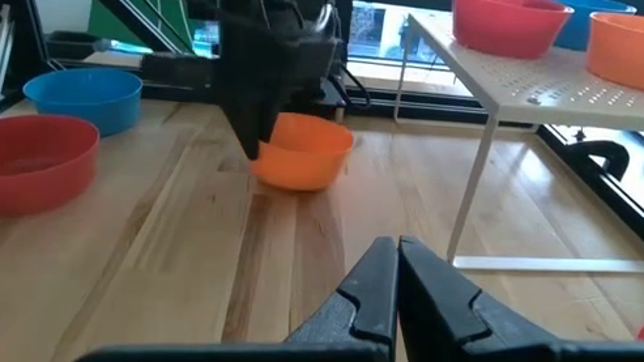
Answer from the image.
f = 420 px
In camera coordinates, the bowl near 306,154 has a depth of 414 mm.
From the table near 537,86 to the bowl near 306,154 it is 212 mm.
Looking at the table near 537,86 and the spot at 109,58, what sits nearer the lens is the table near 537,86.
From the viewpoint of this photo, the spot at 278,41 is 334 mm away.
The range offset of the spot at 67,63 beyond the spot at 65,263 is 294 mm.
